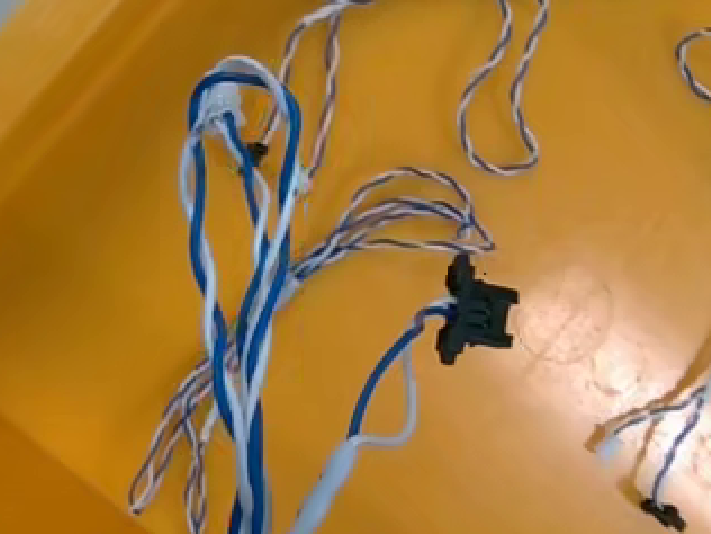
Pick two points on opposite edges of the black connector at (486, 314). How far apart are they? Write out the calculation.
True size ≈ 2.1 cm
Opposite edges: (443, 307), (510, 318)
Apparent size = √((510 − 443)² + (318 − 307)²) = 68 px
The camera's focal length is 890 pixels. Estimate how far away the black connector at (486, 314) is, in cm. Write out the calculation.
Depth = focal length × true size ÷ apparent size = 890 × 2.1 ÷ 68 = 27.5 cm
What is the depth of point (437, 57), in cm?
26.2
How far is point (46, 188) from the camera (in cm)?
25.3
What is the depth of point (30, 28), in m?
0.185
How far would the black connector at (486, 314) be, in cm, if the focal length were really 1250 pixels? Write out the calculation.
Depth = focal length × true size ÷ apparent size = 1250 × 2.1 ÷ 68 = 38.6 cm
